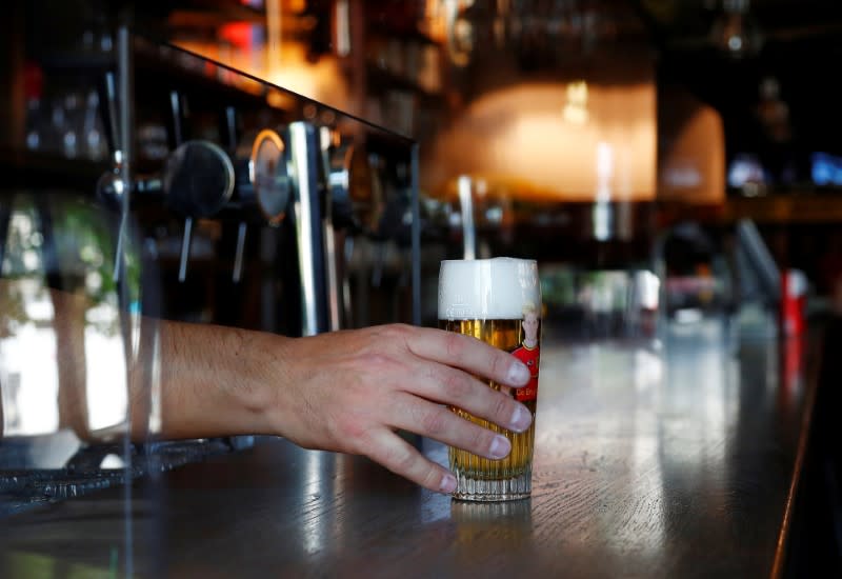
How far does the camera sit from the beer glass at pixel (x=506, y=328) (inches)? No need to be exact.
About 43 inches.
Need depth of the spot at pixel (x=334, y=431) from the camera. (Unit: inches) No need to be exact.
It's 43 inches away.
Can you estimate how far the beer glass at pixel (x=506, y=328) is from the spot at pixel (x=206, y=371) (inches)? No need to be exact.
~9 inches
